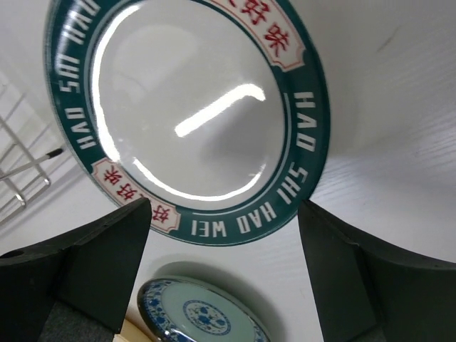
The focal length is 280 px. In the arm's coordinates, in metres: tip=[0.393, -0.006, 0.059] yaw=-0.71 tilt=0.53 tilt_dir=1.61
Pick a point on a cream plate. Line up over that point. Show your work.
Cream plate: pixel (190, 103)
Where the gripper would land: (246, 173)
Gap right in the image ≈ -0.037 m
Gap up in the image ≈ 0.041 m
Image right, in the arm's axes = (cos(yaw), sin(yaw)) = (cos(-0.71), sin(-0.71)) = (0.758, -0.652)
Image up, in the arm's axes = (-sin(yaw), cos(yaw)) = (0.652, 0.758)
Move = gap right × image right + gap up × image up = -0.037 × (0.758, -0.652) + 0.041 × (0.652, 0.758) = (-0.001, 0.055) m
Goal = tip + move = (0.393, -0.006) + (-0.001, 0.055) = (0.392, 0.049) m
Distance to move = √((-0.001)² + 0.055²) = 0.055 m
Already lined up (within 0.02 m)? 0.055 ≥ 0.02, so no
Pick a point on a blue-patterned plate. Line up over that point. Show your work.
Blue-patterned plate: pixel (182, 309)
Where the gripper would land: (246, 173)
Gap right in the image ≈ -0.071 m
Gap up in the image ≈ -0.183 m
Image right, in the arm's axes = (cos(yaw), sin(yaw)) = (cos(-0.71), sin(-0.71)) = (0.758, -0.652)
Image up, in the arm's axes = (-sin(yaw), cos(yaw)) = (0.652, 0.758)
Move = gap right × image right + gap up × image up = -0.071 × (0.758, -0.652) + (-0.183) × (0.652, 0.758) = (-0.173, -0.092) m
Goal = tip + move = (0.393, -0.006) + (-0.173, -0.092) = (0.220, -0.098) m
Distance to move = √((-0.173)² + (-0.092)²) = 0.196 m
Already lined up (within 0.02 m)? 0.196 ≥ 0.02, so no
